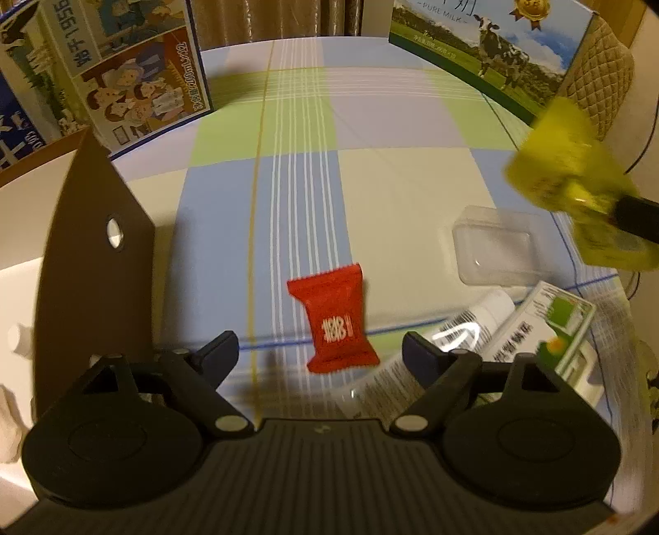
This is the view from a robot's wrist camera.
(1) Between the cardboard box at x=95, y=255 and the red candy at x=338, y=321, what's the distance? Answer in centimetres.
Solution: approx 14.8cm
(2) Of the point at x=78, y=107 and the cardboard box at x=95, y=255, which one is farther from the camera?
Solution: I'd go with the point at x=78, y=107.
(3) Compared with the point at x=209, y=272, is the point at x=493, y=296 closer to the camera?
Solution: Yes
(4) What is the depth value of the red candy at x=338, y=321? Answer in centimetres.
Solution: It's 18.1cm away.
